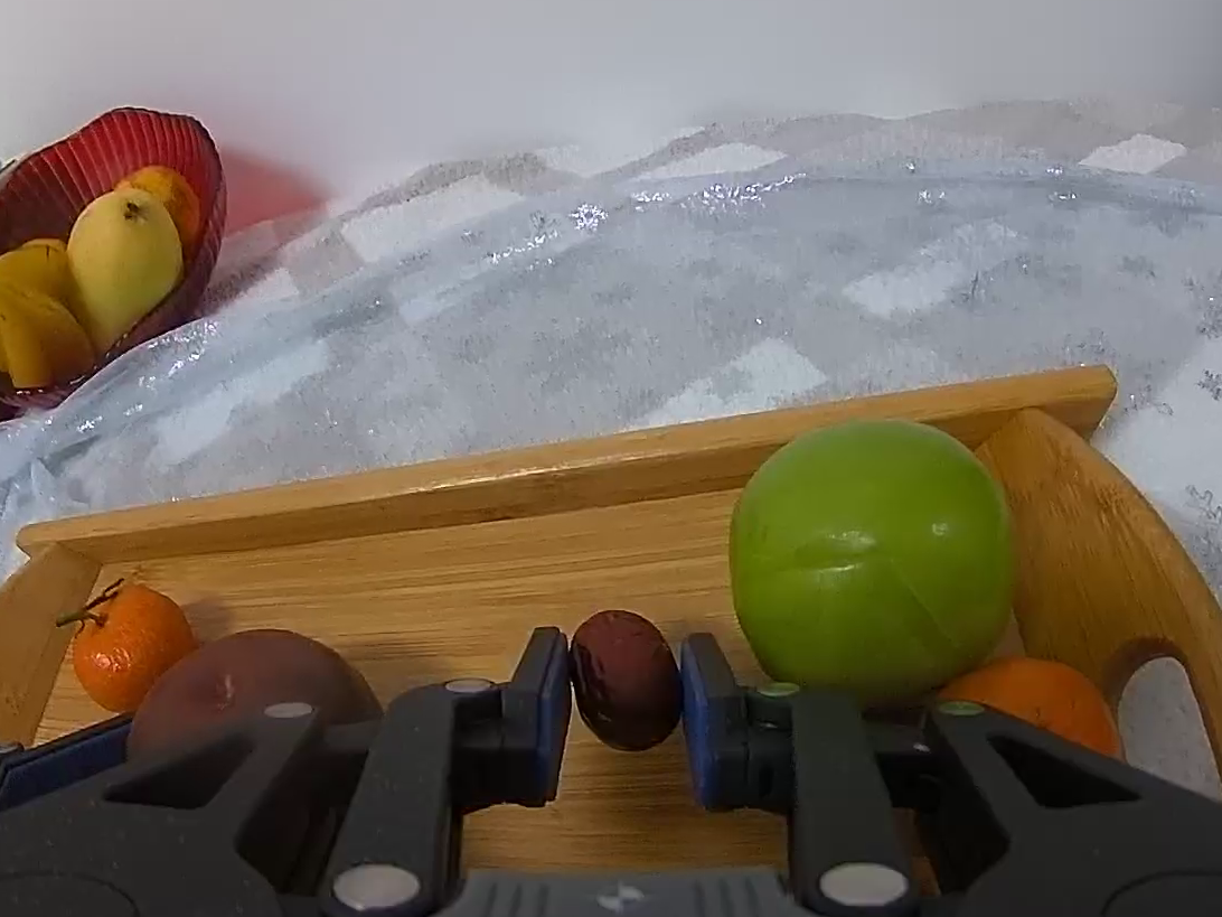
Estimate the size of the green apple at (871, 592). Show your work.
Actual size ≈ 5.2 cm
Endpoints: (871, 421), (871, 698)
Apparent size = 698 - 421 = 277 px
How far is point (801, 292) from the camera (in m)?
0.304
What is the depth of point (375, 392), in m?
0.323
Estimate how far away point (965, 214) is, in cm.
32.3
